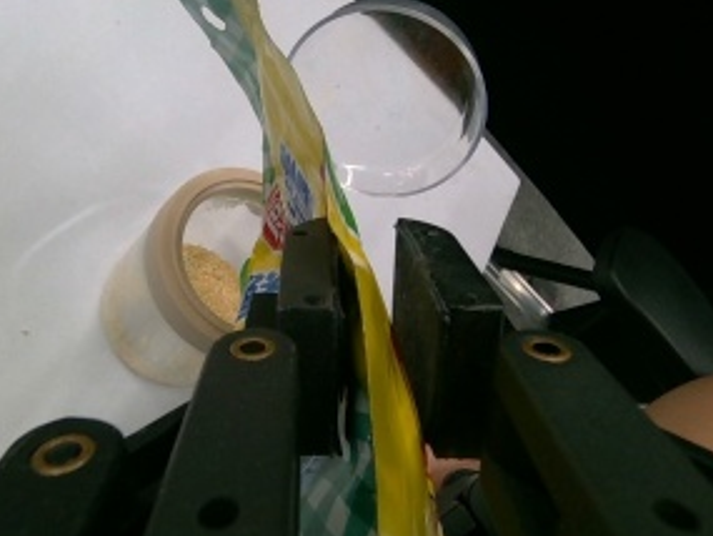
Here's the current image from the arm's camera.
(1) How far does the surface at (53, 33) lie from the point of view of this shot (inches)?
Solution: Around 11.5 in.
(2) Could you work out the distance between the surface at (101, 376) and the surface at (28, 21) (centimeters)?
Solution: Around 20.1 cm, point to point.
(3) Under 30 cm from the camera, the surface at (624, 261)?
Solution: no
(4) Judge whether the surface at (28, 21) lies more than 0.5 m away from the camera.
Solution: no
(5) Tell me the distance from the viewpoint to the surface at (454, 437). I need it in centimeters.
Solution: Roughly 8.5 cm.
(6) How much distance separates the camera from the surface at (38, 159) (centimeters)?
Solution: Approximately 26.6 cm.
